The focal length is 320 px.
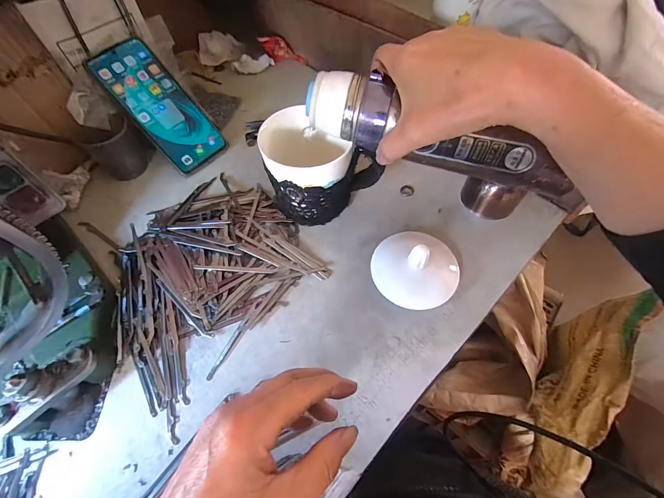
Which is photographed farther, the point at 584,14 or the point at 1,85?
the point at 584,14

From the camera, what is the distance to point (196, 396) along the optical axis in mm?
282

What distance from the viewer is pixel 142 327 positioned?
308mm

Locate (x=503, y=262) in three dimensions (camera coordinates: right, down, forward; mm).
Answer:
(182, 14, 343)

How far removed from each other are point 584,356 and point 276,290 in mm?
469

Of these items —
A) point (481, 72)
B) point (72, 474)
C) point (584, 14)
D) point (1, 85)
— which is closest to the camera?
point (481, 72)

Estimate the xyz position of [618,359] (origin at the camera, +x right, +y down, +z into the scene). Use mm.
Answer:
(391, 150, 440)

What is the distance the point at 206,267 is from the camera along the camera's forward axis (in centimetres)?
33.7

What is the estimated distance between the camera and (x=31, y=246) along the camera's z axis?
18.4 centimetres

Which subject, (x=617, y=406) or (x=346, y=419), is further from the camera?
(x=617, y=406)

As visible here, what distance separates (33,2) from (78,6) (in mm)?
40

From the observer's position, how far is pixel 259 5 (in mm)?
545

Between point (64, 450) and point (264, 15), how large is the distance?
64.2cm

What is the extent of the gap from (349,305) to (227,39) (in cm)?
52.1

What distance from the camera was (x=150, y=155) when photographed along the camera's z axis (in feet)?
1.404

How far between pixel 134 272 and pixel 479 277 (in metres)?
0.360

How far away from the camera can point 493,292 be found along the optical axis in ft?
1.057

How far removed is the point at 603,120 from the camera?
0.177m

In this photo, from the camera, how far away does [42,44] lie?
0.355 metres

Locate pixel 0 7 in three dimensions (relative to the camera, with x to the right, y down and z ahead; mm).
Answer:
(-327, -238, 318)

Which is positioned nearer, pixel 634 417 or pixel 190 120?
pixel 190 120

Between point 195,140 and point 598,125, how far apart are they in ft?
1.357

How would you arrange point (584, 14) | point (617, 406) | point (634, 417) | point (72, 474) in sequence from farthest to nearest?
point (634, 417) > point (617, 406) > point (584, 14) > point (72, 474)
